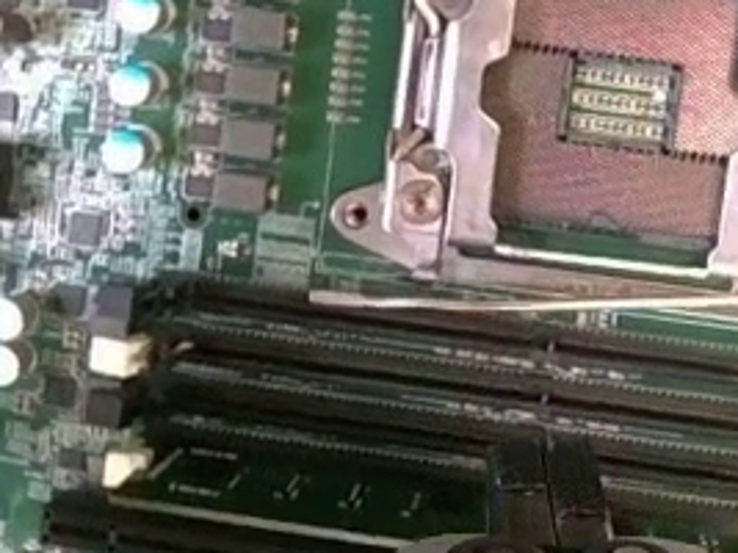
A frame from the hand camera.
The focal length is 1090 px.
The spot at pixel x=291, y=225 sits 21.4 cm from the camera.
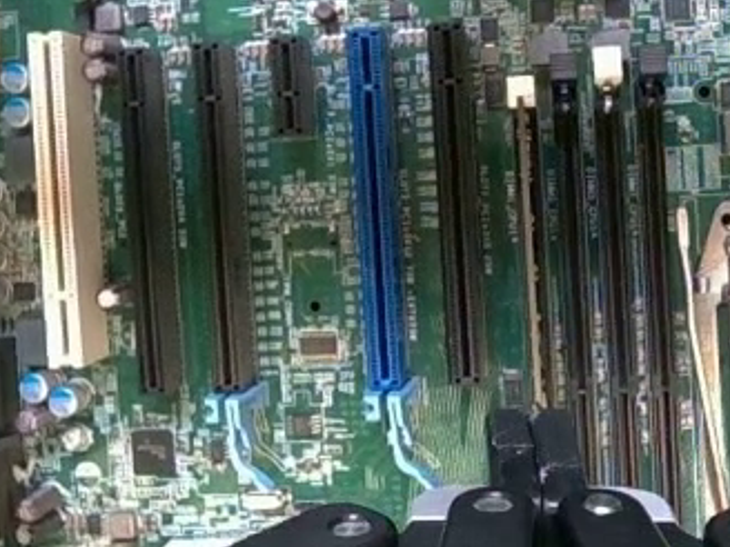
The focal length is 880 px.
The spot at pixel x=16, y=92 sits 23.6 cm from the camera.
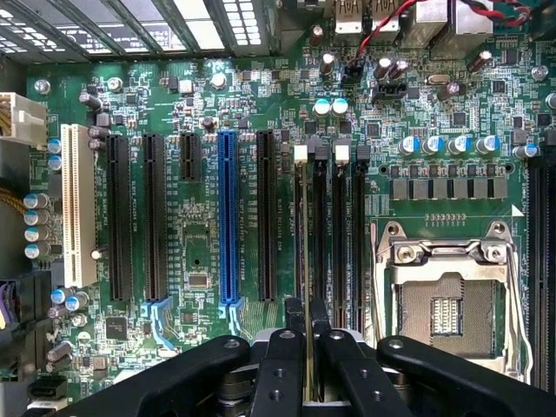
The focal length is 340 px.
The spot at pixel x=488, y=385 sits 8.0 cm from the camera.
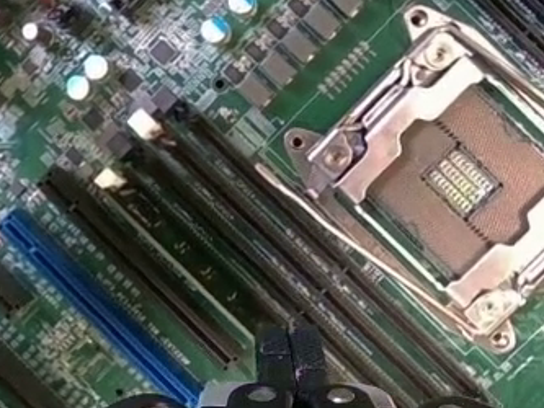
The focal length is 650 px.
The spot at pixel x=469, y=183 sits 21.2 cm from the camera.
